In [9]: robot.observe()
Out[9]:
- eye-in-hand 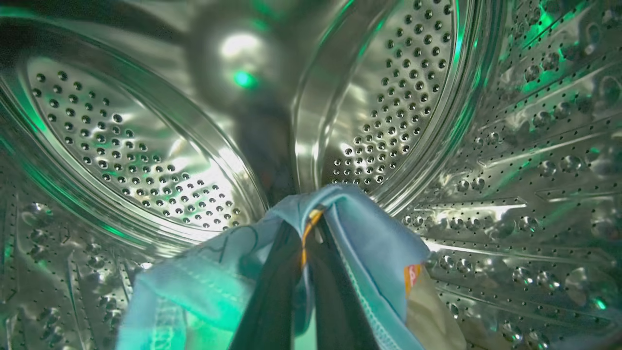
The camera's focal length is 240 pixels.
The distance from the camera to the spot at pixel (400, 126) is 29.7 centimetres.
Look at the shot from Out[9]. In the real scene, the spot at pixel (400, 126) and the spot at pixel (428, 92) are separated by 5.0 centimetres, point to point.
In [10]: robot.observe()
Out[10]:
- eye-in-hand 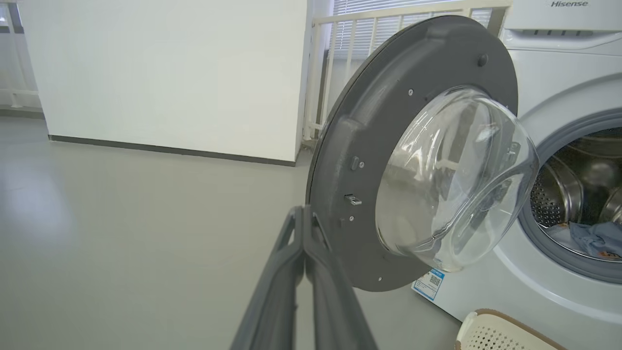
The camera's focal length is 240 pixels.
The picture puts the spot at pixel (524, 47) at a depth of 42.5 centimetres.
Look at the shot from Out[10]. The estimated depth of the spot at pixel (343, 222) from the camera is 28.1 centimetres.
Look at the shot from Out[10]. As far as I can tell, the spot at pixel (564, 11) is 37.9 centimetres from the camera.
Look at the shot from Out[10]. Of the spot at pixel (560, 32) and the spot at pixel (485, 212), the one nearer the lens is the spot at pixel (485, 212).
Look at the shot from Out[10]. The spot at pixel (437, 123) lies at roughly 28.0 centimetres from the camera.
